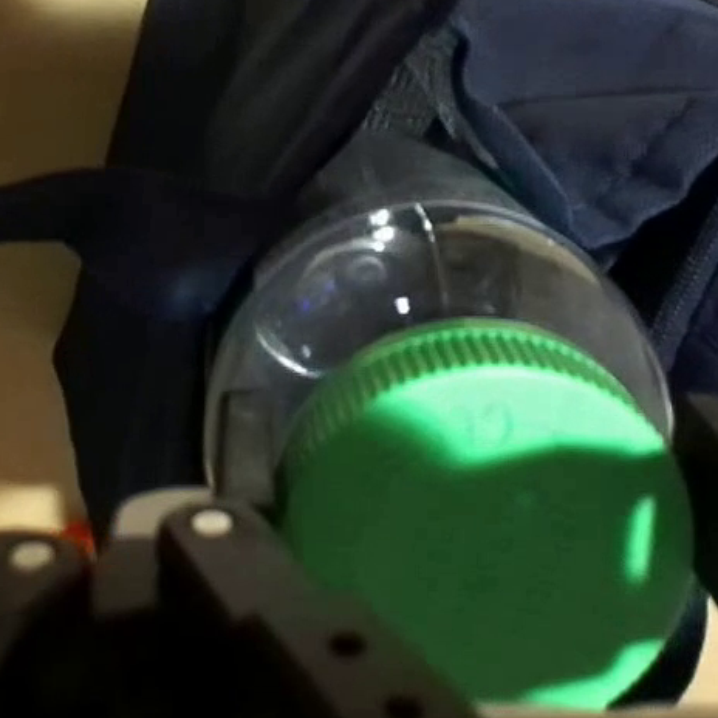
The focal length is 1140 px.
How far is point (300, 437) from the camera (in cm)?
15.1
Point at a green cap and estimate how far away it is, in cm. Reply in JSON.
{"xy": [483, 494], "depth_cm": 14.7}
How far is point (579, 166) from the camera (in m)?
0.21
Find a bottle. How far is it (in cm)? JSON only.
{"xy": [435, 389], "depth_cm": 14.5}
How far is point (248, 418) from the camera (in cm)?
15.8
